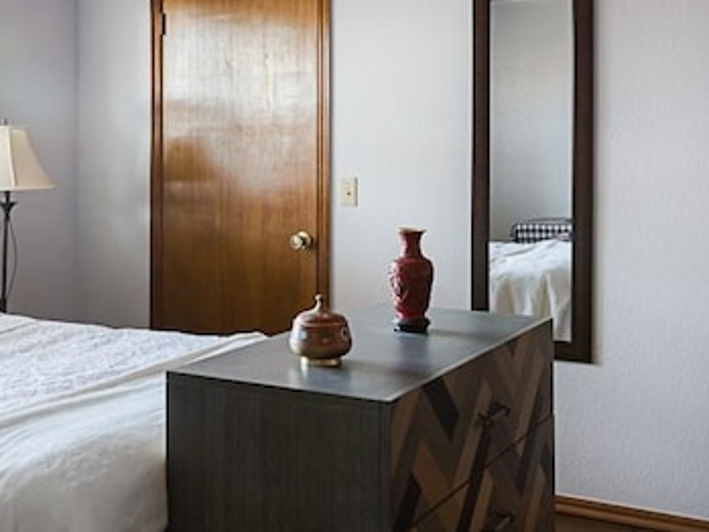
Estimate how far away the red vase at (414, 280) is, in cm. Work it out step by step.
Edge pixels: (411, 227), (411, 333)
Physical size ~ 25.0 cm
Size in the image = 333 - 227 = 106 px
Focal length ~ 1030 px
Depth = focal length * physical size / size in the image = 1030 * 25.0 / 106 = 242.9 cm
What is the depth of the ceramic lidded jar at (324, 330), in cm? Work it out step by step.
Edge pixels: (298, 314), (345, 356)
Physical size ~ 12.4 cm
Size in the image = sqrt((345 - 298)**2 + (356 - 314)**2) = 63 px
Depth = focal length * physical size / size in the image = 1030 * 12.4 / 63 = 202.7 cm
